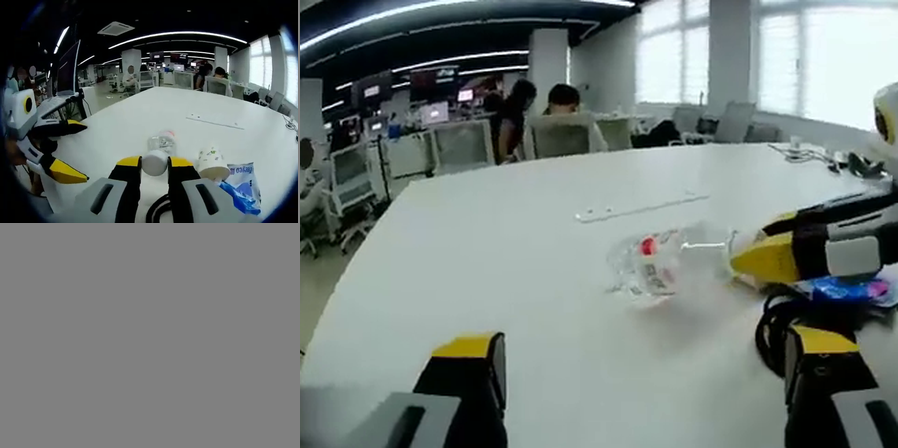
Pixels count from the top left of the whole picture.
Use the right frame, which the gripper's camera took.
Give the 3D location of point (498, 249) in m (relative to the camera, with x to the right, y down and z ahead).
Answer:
(-0.153, 0.040, 0.419)

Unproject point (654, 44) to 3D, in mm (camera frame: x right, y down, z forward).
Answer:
(779, -2755, 3781)

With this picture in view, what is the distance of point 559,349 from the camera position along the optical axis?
24.4 cm

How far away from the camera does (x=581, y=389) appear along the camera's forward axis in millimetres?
204

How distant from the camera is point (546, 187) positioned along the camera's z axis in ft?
2.315

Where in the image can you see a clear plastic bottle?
(660, 262)

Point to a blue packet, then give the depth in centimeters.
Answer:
(854, 290), 20.1 centimeters

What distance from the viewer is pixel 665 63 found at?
3682 mm

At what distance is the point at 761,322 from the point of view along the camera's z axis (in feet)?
0.779

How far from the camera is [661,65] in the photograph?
378.0cm

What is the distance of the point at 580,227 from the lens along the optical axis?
482 mm

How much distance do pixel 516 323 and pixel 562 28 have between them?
21.066 ft

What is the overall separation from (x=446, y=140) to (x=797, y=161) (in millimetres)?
2012

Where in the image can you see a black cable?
(769, 333)

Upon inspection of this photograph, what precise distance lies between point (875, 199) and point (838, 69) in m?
2.573

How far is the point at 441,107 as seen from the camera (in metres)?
2.777

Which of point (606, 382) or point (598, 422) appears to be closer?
point (598, 422)

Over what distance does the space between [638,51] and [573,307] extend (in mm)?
4930

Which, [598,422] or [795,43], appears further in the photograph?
[795,43]

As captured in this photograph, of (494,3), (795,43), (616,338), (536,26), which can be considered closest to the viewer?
(616,338)
